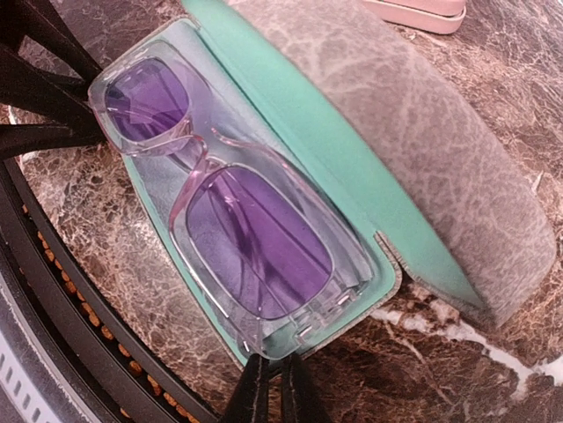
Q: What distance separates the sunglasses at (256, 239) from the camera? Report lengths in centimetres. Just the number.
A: 9.0
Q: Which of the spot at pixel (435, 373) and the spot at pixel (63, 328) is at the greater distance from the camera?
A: spot at pixel (63, 328)
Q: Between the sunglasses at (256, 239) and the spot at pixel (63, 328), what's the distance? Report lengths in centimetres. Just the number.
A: 12.6
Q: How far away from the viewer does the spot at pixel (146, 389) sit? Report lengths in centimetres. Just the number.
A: 11.8
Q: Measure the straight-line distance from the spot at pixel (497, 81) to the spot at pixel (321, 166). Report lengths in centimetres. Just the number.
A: 11.6
